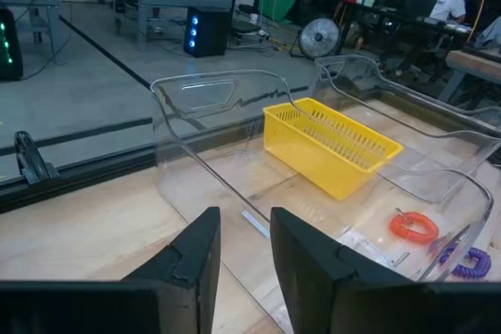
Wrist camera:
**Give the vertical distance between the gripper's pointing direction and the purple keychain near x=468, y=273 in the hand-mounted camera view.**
14.0 centimetres down

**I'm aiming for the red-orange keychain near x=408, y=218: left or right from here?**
right

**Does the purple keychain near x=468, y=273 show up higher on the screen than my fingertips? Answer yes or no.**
no

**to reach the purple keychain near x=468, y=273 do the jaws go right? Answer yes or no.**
yes

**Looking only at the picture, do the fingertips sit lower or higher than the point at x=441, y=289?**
higher

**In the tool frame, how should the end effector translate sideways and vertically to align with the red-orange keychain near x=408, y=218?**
20.8 centimetres right / 11.6 centimetres down

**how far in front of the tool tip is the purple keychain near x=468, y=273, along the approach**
14.5 centimetres

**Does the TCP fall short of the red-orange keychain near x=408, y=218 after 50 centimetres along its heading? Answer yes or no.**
no

